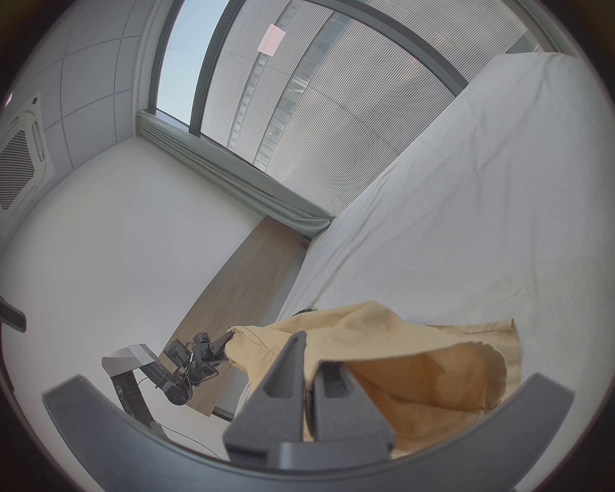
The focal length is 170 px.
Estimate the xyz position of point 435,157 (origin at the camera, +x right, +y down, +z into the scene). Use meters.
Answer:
(0.483, -0.336, 0.477)

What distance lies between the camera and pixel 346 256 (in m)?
0.692

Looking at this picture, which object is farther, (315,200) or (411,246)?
(315,200)

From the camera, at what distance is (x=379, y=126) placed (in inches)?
34.26

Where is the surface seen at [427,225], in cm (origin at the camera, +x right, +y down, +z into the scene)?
(30.8, -5.4, 36.3)

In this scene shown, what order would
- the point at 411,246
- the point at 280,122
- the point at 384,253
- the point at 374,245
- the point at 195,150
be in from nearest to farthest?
1. the point at 411,246
2. the point at 384,253
3. the point at 374,245
4. the point at 280,122
5. the point at 195,150

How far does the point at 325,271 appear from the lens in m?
0.791

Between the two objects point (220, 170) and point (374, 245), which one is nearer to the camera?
point (374, 245)

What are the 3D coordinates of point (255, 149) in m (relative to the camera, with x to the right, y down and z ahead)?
(-0.419, -0.798, 1.220)

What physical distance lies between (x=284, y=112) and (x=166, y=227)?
3.921ft

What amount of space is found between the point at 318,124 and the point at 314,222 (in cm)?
73.7

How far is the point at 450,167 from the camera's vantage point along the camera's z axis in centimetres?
37.1

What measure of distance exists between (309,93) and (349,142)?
43.6 centimetres

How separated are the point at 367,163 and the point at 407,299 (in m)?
1.046

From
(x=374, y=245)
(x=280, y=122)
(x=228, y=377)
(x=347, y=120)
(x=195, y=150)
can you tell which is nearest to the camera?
(x=374, y=245)

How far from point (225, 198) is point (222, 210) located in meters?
0.152

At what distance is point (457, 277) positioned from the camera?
22.3 centimetres

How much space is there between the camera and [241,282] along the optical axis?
3.484 ft

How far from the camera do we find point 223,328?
0.853 m

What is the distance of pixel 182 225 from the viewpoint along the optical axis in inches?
42.43

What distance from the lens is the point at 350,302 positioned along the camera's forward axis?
1.559ft

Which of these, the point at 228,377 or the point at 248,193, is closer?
the point at 228,377

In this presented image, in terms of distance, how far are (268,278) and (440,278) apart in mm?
1069
